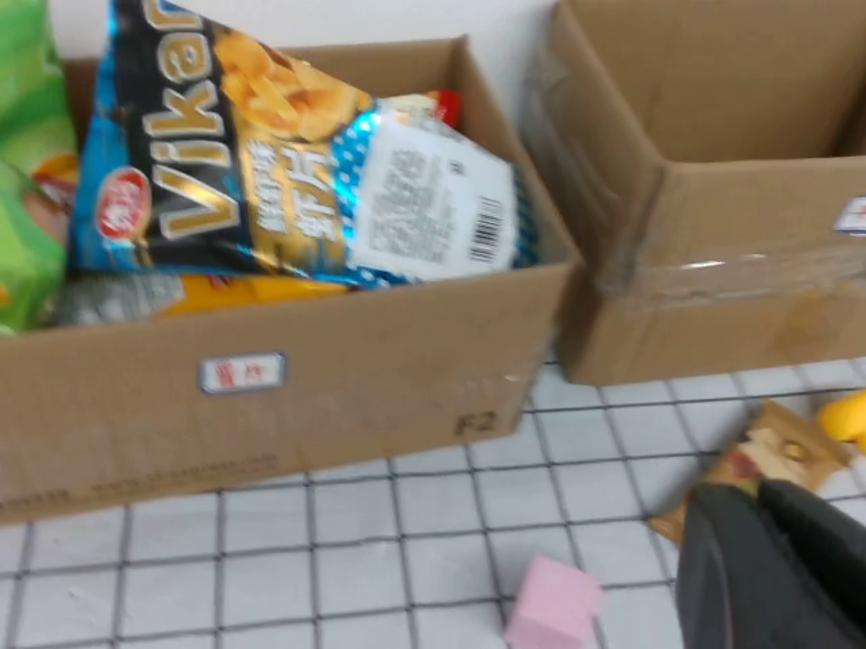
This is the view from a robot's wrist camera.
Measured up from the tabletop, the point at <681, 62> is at 14cm.
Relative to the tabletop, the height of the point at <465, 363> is 8cm.
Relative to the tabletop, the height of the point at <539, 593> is 3cm.
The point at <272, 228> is 16cm above the tabletop.
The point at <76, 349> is 14cm above the tabletop.
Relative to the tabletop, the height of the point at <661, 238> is 14cm.
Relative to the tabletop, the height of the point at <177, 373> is 11cm.
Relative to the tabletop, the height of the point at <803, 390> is 0cm.
